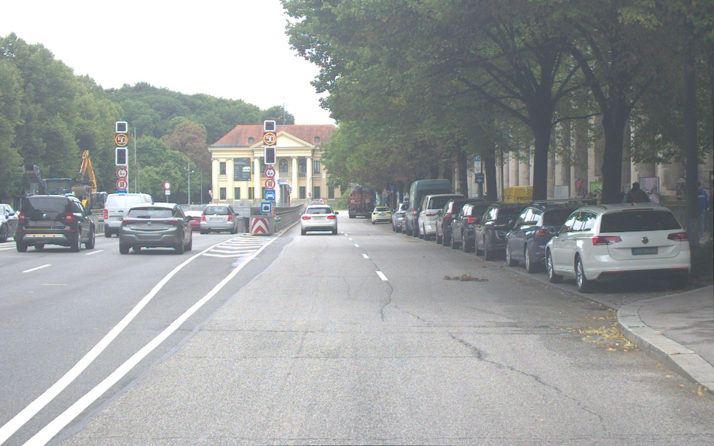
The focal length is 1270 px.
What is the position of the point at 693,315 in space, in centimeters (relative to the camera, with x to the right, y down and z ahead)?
(418, 119, 1571)

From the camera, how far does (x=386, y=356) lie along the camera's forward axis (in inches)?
493

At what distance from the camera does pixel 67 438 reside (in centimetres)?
803

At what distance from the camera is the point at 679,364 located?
37.6ft

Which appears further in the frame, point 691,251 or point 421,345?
point 691,251

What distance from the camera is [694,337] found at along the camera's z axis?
13184mm

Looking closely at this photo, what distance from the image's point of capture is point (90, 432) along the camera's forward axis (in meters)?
8.35

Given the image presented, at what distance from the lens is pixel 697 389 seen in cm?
1024

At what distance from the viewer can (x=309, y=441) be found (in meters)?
8.05

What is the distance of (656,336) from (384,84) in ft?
64.7

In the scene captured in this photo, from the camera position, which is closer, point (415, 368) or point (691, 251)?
point (415, 368)

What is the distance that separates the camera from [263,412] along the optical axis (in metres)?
8.95

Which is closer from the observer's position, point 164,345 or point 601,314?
point 164,345

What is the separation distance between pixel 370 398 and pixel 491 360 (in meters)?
2.76

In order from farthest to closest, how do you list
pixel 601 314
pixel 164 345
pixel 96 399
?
pixel 601 314
pixel 164 345
pixel 96 399

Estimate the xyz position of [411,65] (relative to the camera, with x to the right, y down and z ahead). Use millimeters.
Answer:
(1358, -3620, 30296)

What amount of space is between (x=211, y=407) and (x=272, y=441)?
1369 mm

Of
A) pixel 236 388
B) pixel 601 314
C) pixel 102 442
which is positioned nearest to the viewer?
pixel 102 442

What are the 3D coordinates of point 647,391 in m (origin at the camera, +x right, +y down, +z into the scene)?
(2.32, 1.36, 10.09)

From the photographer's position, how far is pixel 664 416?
894 centimetres

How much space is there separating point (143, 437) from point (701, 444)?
353 cm

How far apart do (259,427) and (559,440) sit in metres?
1.99

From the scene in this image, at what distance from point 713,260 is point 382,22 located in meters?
7.19
